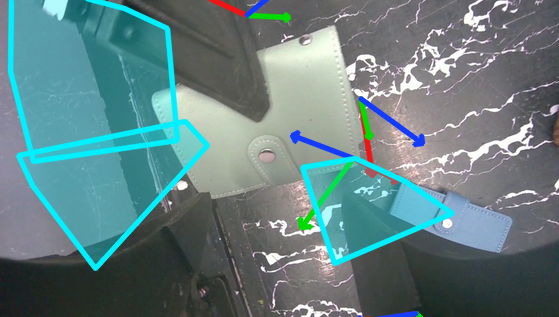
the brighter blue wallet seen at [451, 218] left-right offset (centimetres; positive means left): -17.0
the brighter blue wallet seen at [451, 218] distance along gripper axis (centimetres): 5.2
